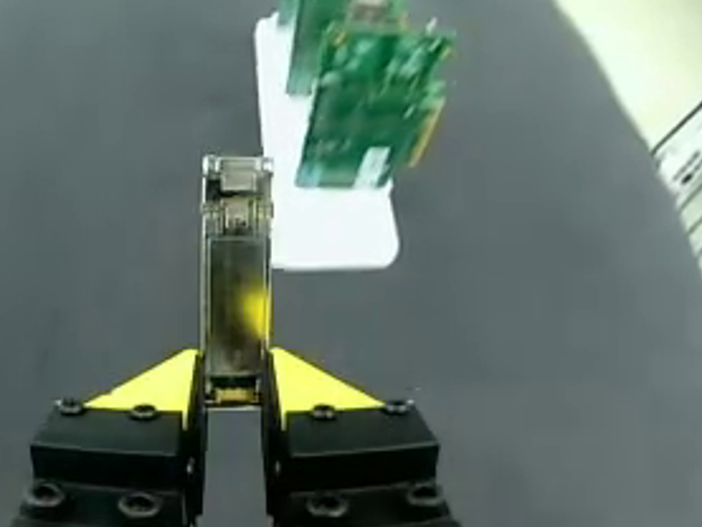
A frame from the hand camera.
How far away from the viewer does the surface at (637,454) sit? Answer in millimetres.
The depth is 309mm.
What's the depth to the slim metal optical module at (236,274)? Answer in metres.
Roughly 0.121m.
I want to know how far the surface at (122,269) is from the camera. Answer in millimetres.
That's 295mm.
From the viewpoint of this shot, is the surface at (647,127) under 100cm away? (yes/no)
No.
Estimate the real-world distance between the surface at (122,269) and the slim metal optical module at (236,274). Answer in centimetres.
It's about 20.4cm.
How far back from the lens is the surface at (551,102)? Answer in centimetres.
46.1cm.
